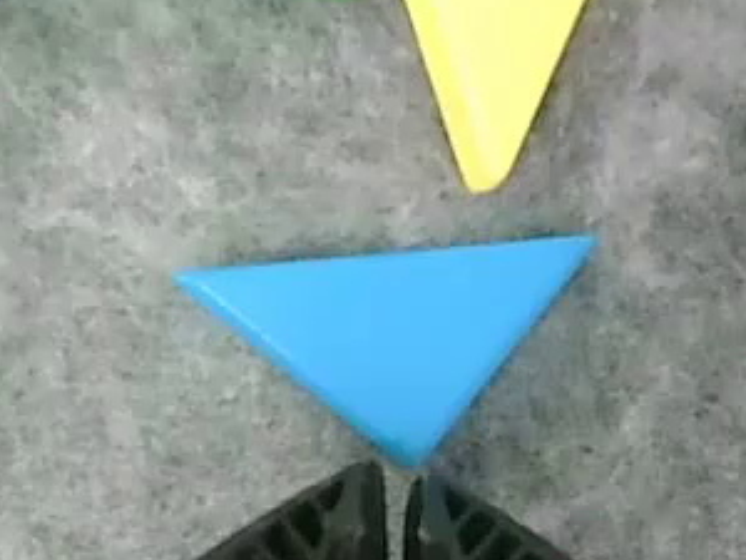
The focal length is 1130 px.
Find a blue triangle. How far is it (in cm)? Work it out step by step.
Pixel: (396, 329)
Endpoints: (384, 252), (402, 466)
Span in the image = √((402 − 384)² + (466 − 252)²) = 215 px
Physical span ≈ 2.4 cm
Depth = focal length × physical span / span in the image = 1130 × 2.4 / 215 = 12.6 cm
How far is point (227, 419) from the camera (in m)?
0.128
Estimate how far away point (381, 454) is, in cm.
13.2
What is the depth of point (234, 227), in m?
0.130
